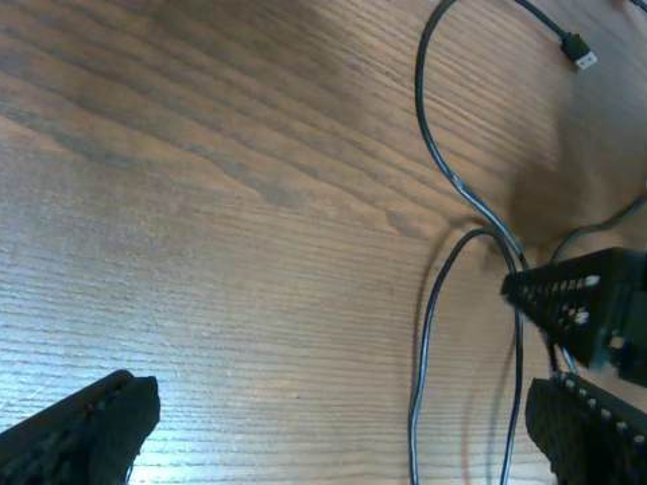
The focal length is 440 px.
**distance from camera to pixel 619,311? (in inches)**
It's 8.3 inches away.

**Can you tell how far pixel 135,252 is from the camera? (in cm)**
I'd estimate 20.8 centimeters.

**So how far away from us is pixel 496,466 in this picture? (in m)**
Pixel 496,466 sits about 0.338 meters away.

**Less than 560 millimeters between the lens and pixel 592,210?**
yes

